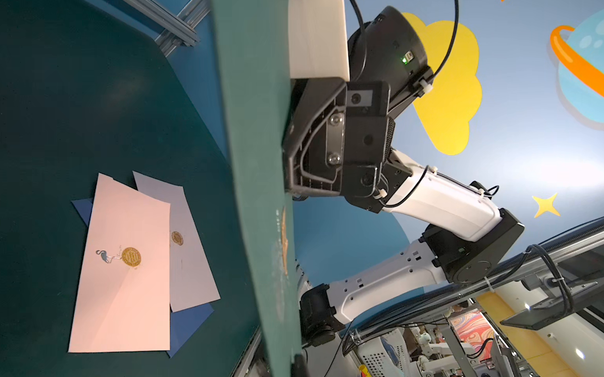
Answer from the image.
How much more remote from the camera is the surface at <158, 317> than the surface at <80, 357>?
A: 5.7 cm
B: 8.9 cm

B: 8.9 cm

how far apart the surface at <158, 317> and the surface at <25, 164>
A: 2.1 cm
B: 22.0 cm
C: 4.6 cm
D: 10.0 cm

B: 22.0 cm

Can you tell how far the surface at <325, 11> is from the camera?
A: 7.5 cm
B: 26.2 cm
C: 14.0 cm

C: 14.0 cm

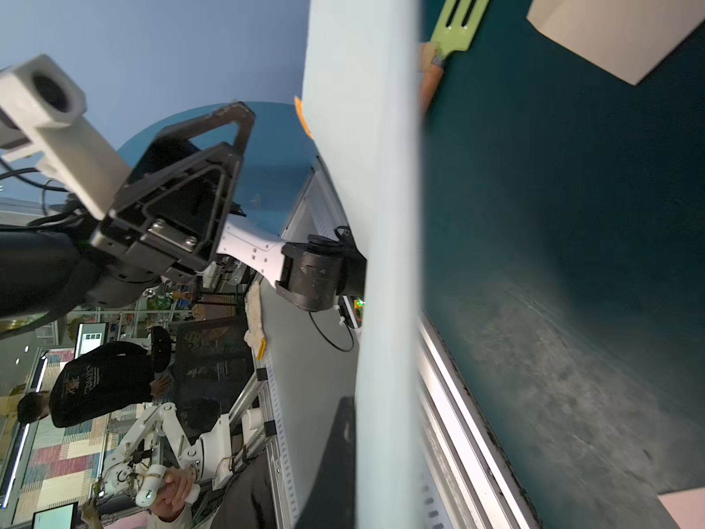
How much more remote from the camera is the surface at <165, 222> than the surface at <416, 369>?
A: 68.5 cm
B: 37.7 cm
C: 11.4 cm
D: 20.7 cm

C: 11.4 cm

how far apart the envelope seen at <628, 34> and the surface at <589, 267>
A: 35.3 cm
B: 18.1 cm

B: 18.1 cm

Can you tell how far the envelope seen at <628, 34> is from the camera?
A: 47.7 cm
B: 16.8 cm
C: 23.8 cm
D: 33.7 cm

C: 23.8 cm

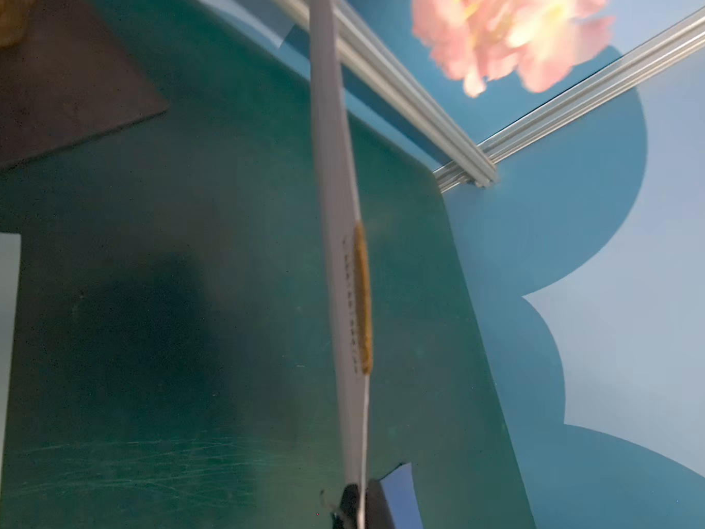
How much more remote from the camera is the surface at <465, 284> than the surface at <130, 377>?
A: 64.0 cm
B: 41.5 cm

B: 41.5 cm

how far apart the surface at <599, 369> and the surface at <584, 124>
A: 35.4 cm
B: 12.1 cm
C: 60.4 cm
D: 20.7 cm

A: 35.4 cm

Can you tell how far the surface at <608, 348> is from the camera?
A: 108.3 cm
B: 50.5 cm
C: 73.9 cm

B: 50.5 cm

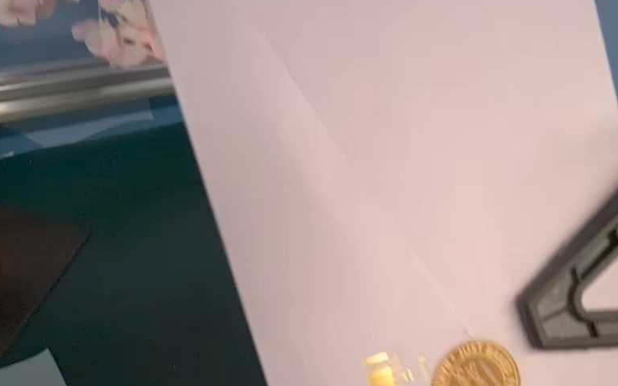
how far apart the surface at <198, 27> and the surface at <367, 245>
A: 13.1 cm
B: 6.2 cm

B: 6.2 cm

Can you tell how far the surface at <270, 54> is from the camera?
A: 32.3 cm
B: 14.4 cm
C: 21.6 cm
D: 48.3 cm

B: 14.4 cm

